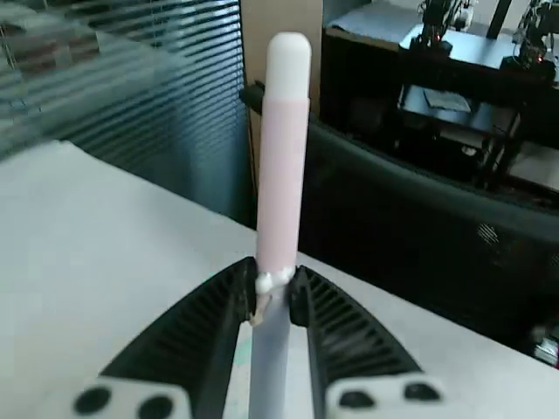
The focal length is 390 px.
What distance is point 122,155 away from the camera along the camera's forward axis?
0.933 metres

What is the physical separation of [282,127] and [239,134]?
1.301 metres

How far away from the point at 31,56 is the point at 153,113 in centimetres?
32.7

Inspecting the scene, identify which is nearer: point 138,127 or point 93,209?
point 93,209

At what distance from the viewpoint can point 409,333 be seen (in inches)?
17.75

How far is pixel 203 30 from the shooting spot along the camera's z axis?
1.035 m

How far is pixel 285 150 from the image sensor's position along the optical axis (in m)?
0.120

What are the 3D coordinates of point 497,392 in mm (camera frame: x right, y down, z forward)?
(215, 188, 406)

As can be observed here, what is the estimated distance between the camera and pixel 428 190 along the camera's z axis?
1.228ft

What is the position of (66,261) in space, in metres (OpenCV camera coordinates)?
(-0.277, 0.064, 0.494)

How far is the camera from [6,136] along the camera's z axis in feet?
2.290

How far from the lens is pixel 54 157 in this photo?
2.157 feet

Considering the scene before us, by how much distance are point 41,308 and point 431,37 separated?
1.155m

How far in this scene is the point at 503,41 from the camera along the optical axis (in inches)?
50.40

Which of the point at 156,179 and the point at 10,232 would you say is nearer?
the point at 10,232

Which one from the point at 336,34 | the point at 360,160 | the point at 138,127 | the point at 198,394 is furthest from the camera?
the point at 336,34

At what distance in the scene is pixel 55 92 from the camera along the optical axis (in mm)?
743

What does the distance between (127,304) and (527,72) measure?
1108 mm

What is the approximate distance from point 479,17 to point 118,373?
1.673 meters

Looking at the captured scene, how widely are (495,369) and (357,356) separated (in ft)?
1.370

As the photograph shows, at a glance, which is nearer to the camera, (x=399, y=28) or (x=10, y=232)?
(x=10, y=232)

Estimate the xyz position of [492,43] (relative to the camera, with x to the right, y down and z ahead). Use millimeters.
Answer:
(647, -530, 1256)

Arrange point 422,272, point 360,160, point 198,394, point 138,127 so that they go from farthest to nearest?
point 138,127, point 422,272, point 360,160, point 198,394
